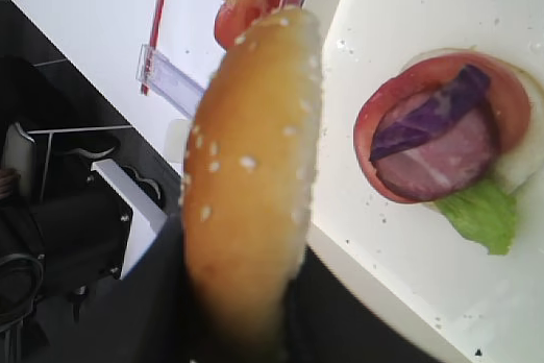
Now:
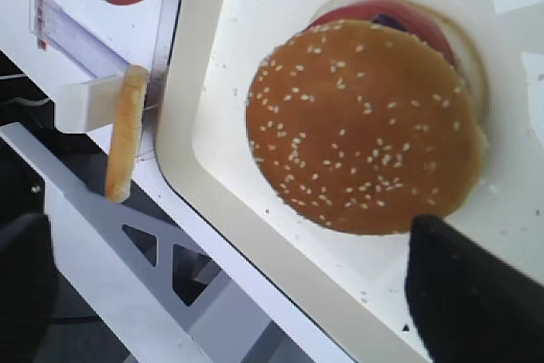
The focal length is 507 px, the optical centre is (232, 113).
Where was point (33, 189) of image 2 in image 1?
[123, 218]
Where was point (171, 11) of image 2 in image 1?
hidden
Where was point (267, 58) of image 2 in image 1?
[370, 94]
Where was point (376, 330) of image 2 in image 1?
[450, 354]
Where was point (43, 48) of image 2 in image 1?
[145, 93]
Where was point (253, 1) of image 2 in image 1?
[348, 55]
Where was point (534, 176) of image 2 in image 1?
out of view
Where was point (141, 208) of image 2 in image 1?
hidden
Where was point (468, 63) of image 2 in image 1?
[541, 106]
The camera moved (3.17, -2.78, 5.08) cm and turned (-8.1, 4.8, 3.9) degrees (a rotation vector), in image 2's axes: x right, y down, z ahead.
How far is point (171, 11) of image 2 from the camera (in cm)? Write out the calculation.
Match in image 1: hidden, so can't triangulate
Estimated depth ≈ 28.2 cm
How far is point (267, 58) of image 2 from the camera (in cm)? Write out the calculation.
Match in image 1: (370, 94)
Lens distortion: small
Corrected for the turn = (370, 94) rotated by (8.1, -4.8, -3.9) degrees = (323, 14)
Shift in x = 323 - 267 = 56 px
Pixels from centre = 323 - 232 = 91 px
Depth = (focal length * move right - pixels from centre * move ahead) / shift = (507 * 3.17 - 91 * 5.08) / 56 = (1607.19 - 462.28) / 56 = 1144.91 / 56 = 20.4 cm
